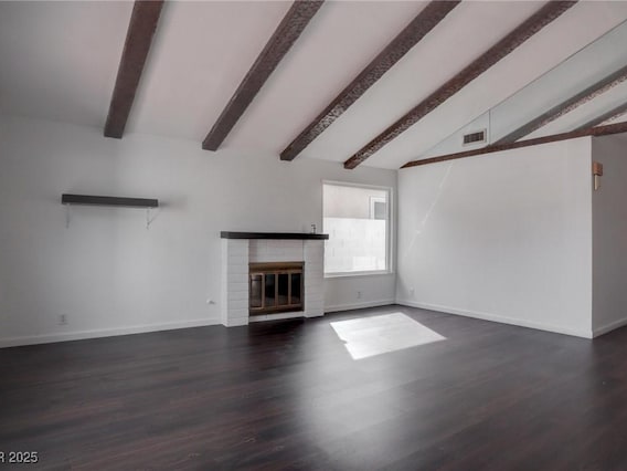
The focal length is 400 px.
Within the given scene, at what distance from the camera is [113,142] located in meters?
4.99

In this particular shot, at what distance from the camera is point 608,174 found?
5.06 metres

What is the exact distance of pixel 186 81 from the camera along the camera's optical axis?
167 inches

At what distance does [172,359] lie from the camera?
13.1ft

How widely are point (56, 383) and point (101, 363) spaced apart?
0.53m

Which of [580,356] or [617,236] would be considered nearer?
[580,356]

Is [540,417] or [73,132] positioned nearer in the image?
[540,417]

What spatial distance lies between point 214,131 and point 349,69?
1836 mm

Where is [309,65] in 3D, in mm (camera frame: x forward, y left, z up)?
(4212, 37, 1787)

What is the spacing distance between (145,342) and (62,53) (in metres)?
3.03

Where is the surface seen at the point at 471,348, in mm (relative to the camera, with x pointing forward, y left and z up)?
(4306, -1738, -1240)

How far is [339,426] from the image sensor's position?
2567 mm

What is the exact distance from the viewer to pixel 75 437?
2.47m

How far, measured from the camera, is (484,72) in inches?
187

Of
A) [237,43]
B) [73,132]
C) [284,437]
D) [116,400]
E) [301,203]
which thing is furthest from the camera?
[301,203]

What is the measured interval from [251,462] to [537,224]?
4.77 metres

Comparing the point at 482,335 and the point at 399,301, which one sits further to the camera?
the point at 399,301

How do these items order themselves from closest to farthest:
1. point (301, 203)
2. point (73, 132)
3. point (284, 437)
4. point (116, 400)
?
point (284, 437) < point (116, 400) < point (73, 132) < point (301, 203)

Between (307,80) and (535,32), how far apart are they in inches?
95.9

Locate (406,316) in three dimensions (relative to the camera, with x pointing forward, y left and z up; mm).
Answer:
(6050, -1430, -1241)

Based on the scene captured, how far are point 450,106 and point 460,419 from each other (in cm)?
432

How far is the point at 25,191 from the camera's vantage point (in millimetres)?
4535

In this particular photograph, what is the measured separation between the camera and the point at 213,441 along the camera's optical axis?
7.83ft
